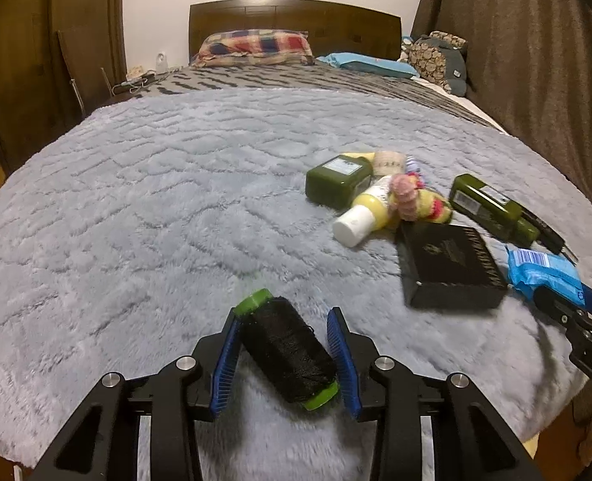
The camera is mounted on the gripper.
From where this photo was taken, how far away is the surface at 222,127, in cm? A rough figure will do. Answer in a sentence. The distance from the camera to the surface at 222,127 is 34 cm.
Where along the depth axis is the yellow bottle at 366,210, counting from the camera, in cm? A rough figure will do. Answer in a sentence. Seen from the camera, the yellow bottle at 366,210 lies at a depth of 18 cm.
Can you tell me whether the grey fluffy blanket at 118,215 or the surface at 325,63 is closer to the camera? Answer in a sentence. Depth-wise, of the grey fluffy blanket at 118,215 and the surface at 325,63, the nearer is the grey fluffy blanket at 118,215.
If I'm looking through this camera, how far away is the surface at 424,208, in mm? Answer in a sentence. Measured from the camera, the surface at 424,208 is 182 mm away.
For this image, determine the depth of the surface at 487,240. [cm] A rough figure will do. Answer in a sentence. The surface at 487,240 is at a depth of 20 cm.
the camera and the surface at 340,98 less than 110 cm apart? yes
